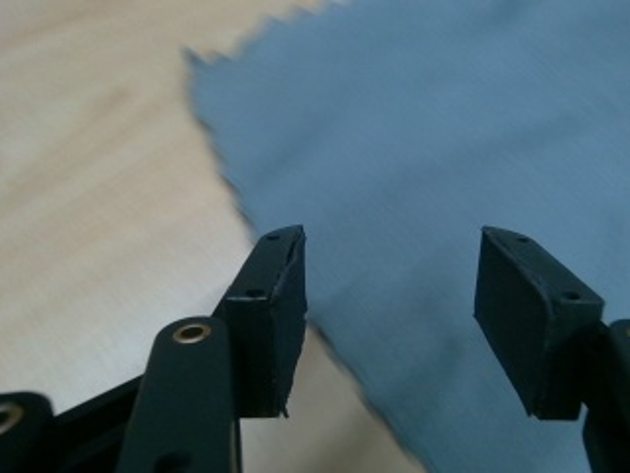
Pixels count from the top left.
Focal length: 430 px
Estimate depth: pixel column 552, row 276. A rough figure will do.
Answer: That's 7cm.
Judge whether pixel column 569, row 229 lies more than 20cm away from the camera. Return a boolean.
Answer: False
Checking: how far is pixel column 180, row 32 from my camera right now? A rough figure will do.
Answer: The camera is 18cm from pixel column 180, row 32.
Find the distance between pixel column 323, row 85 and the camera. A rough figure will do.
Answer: Around 16cm.
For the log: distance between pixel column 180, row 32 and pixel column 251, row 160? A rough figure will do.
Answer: About 8cm.
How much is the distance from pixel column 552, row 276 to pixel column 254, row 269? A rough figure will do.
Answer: Looks like 5cm.
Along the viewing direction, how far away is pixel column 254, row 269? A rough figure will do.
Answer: 8cm or so.
